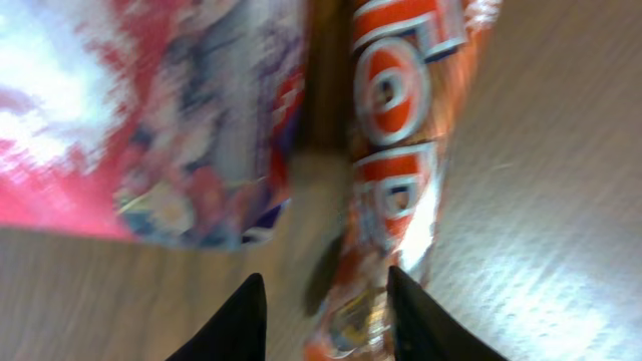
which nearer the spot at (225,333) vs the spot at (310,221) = spot at (225,333)
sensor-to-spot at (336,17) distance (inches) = 4.9
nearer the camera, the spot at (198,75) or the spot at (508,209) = spot at (198,75)
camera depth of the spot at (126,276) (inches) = 6.8
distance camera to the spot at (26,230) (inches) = 7.0
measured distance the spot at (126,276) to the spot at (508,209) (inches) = 7.3
